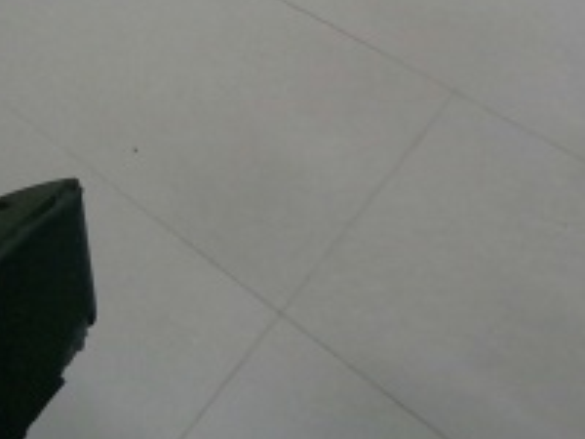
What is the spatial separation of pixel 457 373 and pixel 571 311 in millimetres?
37

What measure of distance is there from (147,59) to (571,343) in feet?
0.559

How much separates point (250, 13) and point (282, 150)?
0.061 meters

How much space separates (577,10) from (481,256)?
100 mm

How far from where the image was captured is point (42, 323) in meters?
0.081

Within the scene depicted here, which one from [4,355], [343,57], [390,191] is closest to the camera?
[4,355]

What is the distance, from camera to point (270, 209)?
0.202 m

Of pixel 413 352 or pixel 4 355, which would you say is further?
pixel 413 352

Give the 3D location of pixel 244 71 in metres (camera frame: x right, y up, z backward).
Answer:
(-0.017, 0.053, -0.224)

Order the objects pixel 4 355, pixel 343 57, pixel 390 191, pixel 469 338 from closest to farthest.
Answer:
1. pixel 4 355
2. pixel 469 338
3. pixel 390 191
4. pixel 343 57

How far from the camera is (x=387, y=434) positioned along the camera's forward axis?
0.171 m

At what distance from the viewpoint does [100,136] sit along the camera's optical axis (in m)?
0.223

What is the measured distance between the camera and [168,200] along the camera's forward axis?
20.9 cm

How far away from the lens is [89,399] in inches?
7.42

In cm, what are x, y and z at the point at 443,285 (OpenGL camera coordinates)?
(4.4, -1.9, -18.4)

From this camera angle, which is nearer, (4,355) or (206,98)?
(4,355)

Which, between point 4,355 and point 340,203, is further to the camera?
point 340,203

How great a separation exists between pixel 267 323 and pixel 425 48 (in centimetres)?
10.8

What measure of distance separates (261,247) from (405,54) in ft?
0.276

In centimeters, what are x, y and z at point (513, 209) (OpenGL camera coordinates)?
(6.7, 0.3, -18.9)

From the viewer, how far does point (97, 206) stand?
21.3cm

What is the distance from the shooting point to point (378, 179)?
7.88 inches

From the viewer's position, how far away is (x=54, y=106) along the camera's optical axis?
0.231 m
